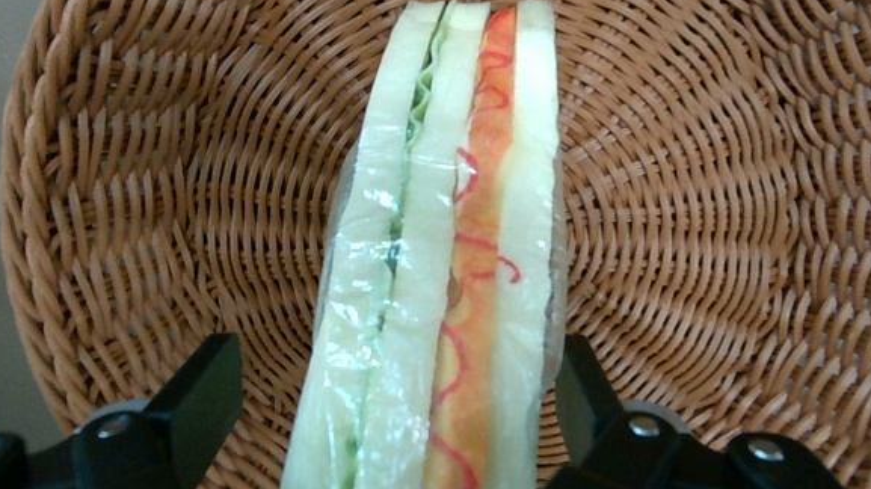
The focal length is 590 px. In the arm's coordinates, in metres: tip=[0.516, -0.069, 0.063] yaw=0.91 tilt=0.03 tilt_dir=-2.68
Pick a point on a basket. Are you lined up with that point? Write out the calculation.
Basket: at (186, 92)
Spot straight below the gripper: (402, 347)
Offset right in the image ≈ -0.077 m
Offset up in the image ≈ 0.071 m
Image right, in the arm's axes = (cos(yaw), sin(yaw)) = (cos(0.91), sin(0.91)) = (0.614, 0.790)
Image up, in the arm's axes = (-sin(yaw), cos(yaw)) = (-0.790, 0.614)
Move = offset right · image right + offset up · image up = -0.077 · (0.614, 0.790) + 0.071 · (-0.790, 0.614) = (-0.103, -0.017) m
New position = tip + move = (0.516, -0.069) + (-0.103, -0.017) = (0.413, -0.086) m
Length of the move = √((-0.103)² + (-0.017)²) = 0.104 m
Lined up (within 0.02 m)? 0.104 ≥ 0.02, so no
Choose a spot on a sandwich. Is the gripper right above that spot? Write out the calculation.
Sandwich: at (443, 273)
Spot straight below the gripper: (402, 347)
Offset right in the image ≈ 0.013 m
Offset up in the image ≈ 0.032 m
Image right, in the arm's axes = (cos(yaw), sin(yaw)) = (cos(0.91), sin(0.91)) = (0.614, 0.790)
Image up, in the arm's axes = (-sin(yaw), cos(yaw)) = (-0.790, 0.614)
Move = offset right · image right + offset up · image up = 0.013 · (0.614, 0.790) + 0.032 · (-0.790, 0.614) = (-0.017, 0.030) m
New position = tip + move = (0.516, -0.069) + (-0.017, 0.030) = (0.499, -0.039) m
Length of the move = √((-0.017)² + 0.030²) = 0.034 m
Lined up (within 0.02 m)? 0.034 ≥ 0.02, so no
